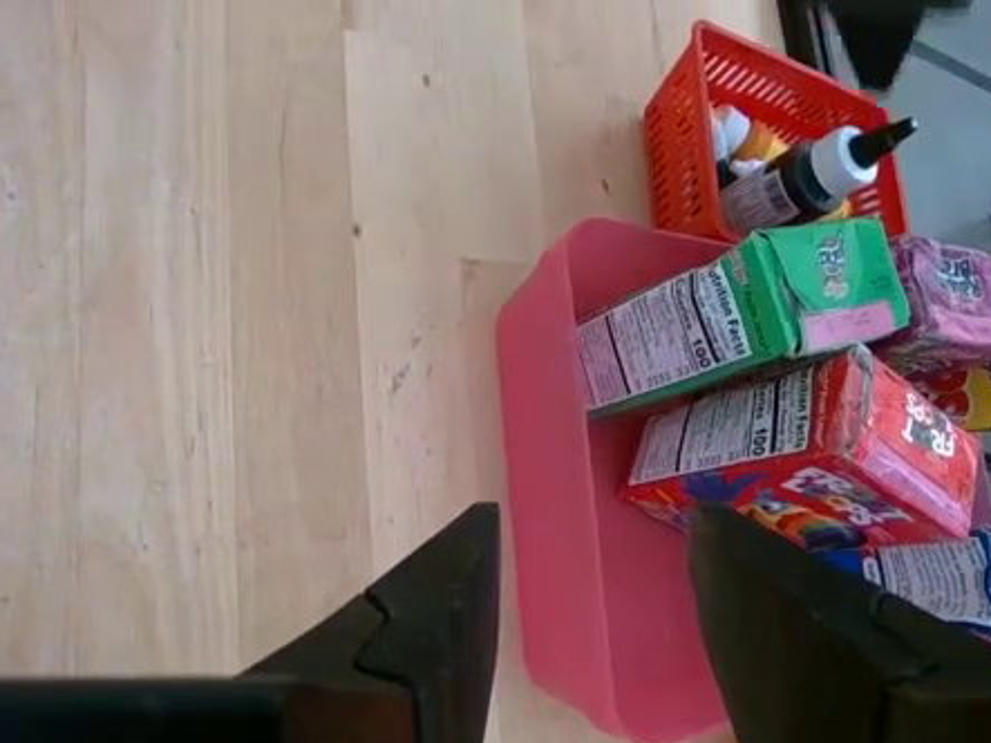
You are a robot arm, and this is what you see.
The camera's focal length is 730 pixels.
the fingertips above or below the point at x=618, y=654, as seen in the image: above
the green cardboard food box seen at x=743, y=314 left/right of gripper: right
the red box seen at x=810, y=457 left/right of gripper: right
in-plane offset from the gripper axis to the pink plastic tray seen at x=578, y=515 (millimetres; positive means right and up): (8, -66)
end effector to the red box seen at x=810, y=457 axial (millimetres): 121
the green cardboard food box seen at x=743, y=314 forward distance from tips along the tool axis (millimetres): 134
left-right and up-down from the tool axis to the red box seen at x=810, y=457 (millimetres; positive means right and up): (84, -44)
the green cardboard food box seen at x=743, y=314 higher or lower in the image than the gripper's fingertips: higher
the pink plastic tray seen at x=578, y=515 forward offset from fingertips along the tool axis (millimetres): 123
